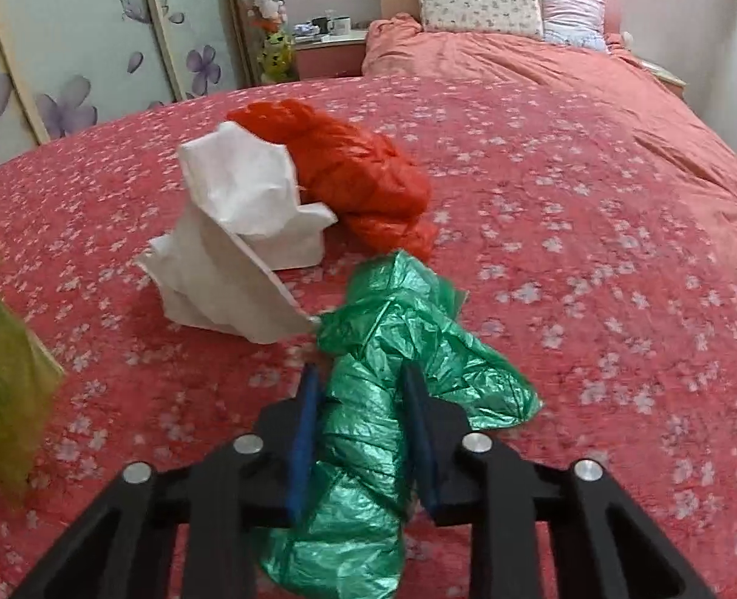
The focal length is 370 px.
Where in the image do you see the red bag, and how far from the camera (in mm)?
(359, 178), 165 mm

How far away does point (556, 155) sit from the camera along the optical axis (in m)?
0.24

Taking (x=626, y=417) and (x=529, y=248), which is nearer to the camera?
(x=626, y=417)

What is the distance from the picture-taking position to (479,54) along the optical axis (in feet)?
4.14

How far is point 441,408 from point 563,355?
0.08m

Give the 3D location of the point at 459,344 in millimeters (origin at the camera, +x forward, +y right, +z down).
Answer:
(121, 30, 15)

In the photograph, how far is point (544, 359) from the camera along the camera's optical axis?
0.14 metres

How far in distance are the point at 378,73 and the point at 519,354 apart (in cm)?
139.1

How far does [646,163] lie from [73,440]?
1.405 feet

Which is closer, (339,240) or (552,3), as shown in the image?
(339,240)

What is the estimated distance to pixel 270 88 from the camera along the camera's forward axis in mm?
368

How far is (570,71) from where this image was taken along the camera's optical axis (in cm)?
116.4

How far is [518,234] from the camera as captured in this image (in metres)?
0.19

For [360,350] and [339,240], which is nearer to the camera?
[360,350]

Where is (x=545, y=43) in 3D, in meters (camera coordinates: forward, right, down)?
(1.432, 0.925, -1.306)

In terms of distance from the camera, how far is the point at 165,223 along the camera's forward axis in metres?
0.22

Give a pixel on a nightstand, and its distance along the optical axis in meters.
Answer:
[329,48], 1.624 meters

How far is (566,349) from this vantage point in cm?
14.3

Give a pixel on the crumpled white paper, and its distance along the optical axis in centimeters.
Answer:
(238, 239), 12.5 centimeters

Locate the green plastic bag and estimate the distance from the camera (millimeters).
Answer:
(390, 409), 101 millimeters

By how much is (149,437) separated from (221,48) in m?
2.25
